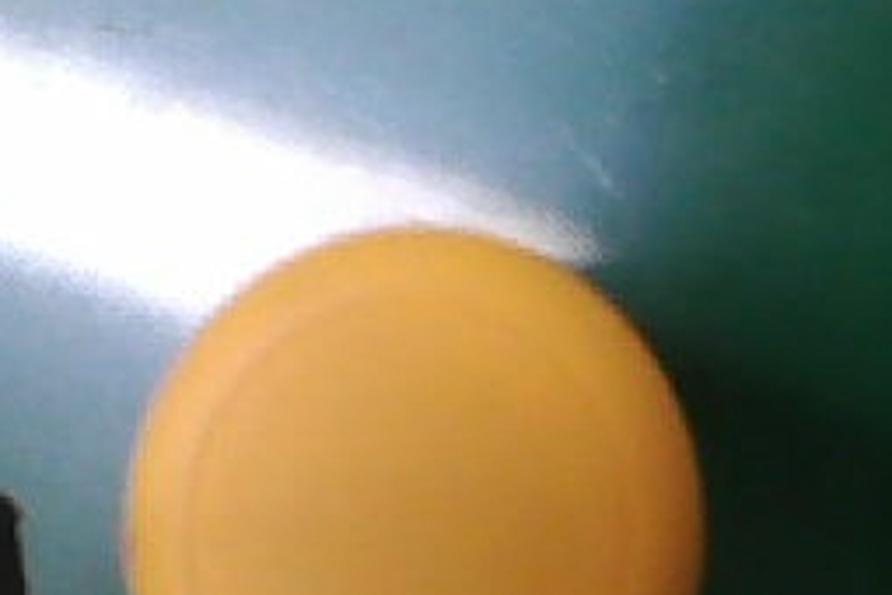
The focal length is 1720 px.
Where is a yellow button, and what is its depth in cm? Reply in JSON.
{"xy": [414, 547], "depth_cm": 11.8}
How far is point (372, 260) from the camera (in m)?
0.126
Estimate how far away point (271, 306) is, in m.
0.125
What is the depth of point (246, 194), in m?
0.189
